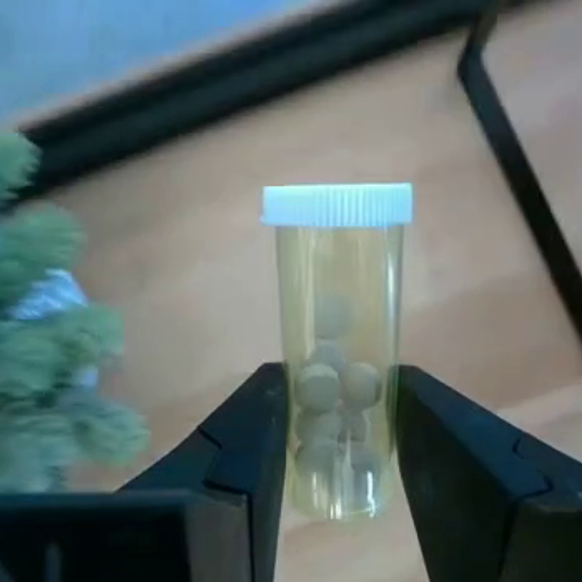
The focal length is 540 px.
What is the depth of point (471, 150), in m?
0.21
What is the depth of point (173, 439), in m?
0.20
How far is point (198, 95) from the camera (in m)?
0.20
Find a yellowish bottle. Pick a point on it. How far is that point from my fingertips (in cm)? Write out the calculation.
Where the fingertips would meet: pixel (339, 398), depth ≈ 11.0 cm
Yellowish bottle: pixel (338, 221), depth ≈ 9.2 cm
Forward = object depth − fingertip depth = 9.2 − 11.0 = -1.8 cm
Right of the fingertips ≈ -0.2 cm
Down from the fingertips ≈ -3.3 cm
Distance = √(forward² + right² + down²) = √((-1.8)² + (-0.2)² + (-3.3)²) = 3.8 cm
